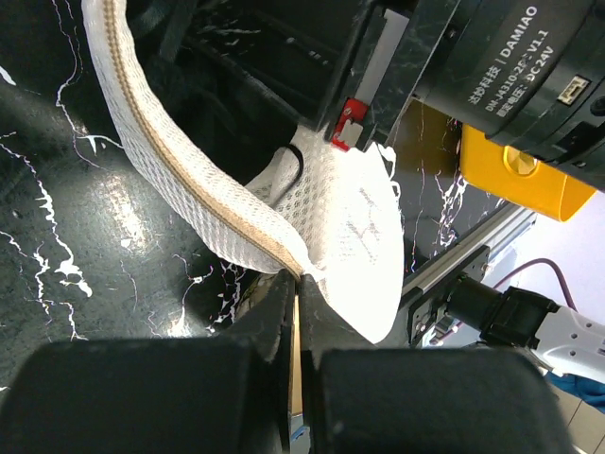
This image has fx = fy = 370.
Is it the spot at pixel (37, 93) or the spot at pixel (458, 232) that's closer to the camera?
the spot at pixel (37, 93)
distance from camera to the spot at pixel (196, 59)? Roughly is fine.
199 mm
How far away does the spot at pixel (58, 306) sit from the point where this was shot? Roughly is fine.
198 mm
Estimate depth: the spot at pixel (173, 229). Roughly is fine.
226 mm
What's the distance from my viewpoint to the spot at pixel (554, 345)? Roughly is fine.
412 mm
